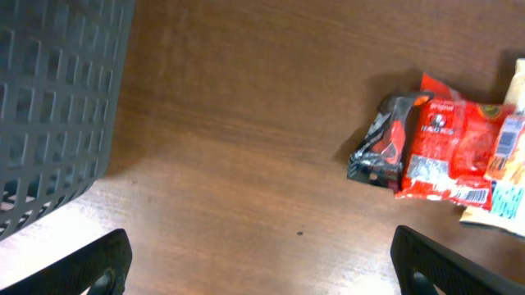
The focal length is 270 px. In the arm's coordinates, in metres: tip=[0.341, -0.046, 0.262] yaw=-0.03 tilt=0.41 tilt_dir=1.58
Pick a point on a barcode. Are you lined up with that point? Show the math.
Barcode: pixel (474, 196)
Going straight down, the gripper lands at: (266, 164)
Offset right in the image ≈ 0.261 m
Offset up in the image ≈ -0.035 m
Image right, in the arm's axes = (cos(yaw), sin(yaw)) = (cos(-0.03), sin(-0.03)) = (1.000, -0.030)
Image up, in the arm's axes = (-sin(yaw), cos(yaw)) = (0.030, 1.000)
Move = offset right * image right + offset up * image up = 0.261 * (1.000, -0.030) + (-0.035) * (0.030, 1.000) = (0.260, -0.043) m
New position = tip + move = (0.341, -0.046) + (0.260, -0.043) = (0.601, -0.089) m
Length of the move = sqrt(0.260^2 + (-0.043)^2) = 0.264 m
Lined up (within 0.02 m)? 0.264 >= 0.02, so no
